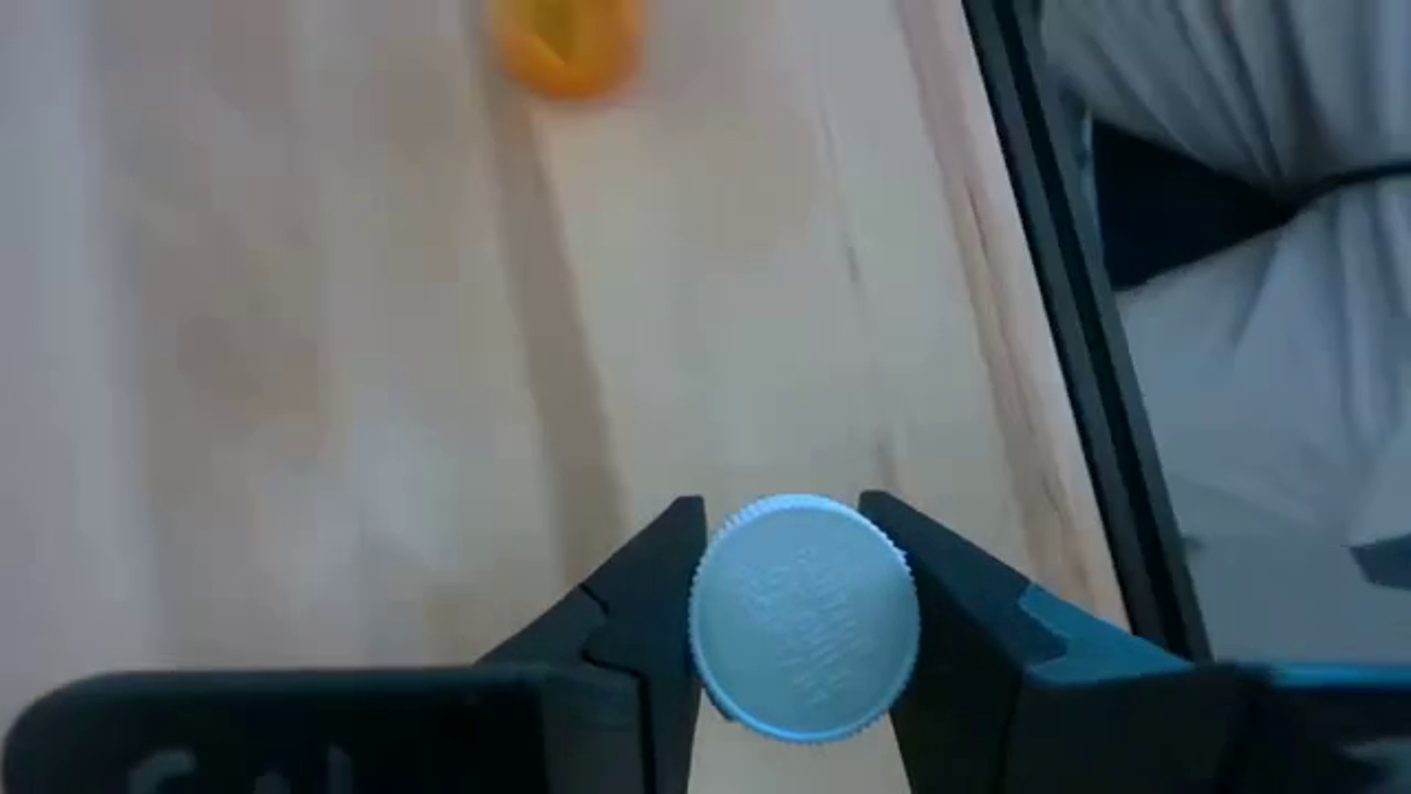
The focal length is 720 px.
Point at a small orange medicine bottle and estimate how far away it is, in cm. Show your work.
Pixel: (565, 40)
Edges: (497, 49), (640, 49)
Size in the image = 640 - 497 = 143 px
Physical size ~ 3.6 cm
Depth = focal length * physical size / size in the image = 720 * 3.6 / 143 = 18.1 cm
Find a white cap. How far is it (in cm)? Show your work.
Pixel: (805, 614)
Edges: (803, 497), (803, 742)
Size in the image = 742 - 497 = 245 px
Physical size ~ 2.6 cm
Depth = focal length * physical size / size in the image = 720 * 2.6 / 245 = 7.6 cm
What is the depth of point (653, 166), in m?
0.184
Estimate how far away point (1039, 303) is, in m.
0.196
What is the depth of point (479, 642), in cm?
16.2
